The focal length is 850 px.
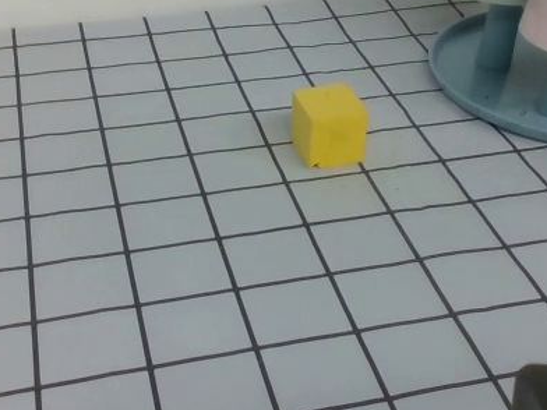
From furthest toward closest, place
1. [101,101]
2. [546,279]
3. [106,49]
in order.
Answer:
[106,49] > [101,101] > [546,279]

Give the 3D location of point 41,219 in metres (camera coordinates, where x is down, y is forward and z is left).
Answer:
(0.008, 0.450, 0.124)

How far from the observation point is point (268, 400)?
0.358 meters

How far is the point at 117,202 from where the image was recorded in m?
0.464

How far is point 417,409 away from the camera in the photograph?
1.174 feet

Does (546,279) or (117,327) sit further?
(546,279)

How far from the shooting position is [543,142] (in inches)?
20.79

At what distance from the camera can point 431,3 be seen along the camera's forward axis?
2.275 feet

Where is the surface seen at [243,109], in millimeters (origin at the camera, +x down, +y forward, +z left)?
(-62, 548, 19)

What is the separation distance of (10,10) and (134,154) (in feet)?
0.613

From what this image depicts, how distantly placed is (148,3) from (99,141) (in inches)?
6.83

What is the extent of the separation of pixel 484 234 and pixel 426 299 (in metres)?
0.063

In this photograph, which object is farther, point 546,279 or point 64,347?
point 546,279

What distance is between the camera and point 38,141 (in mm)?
509

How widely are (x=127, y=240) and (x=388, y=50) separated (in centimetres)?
27.6

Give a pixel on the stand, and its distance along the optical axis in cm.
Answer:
(490, 96), 56.5 cm

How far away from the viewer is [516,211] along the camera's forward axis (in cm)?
47.1

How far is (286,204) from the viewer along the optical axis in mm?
469
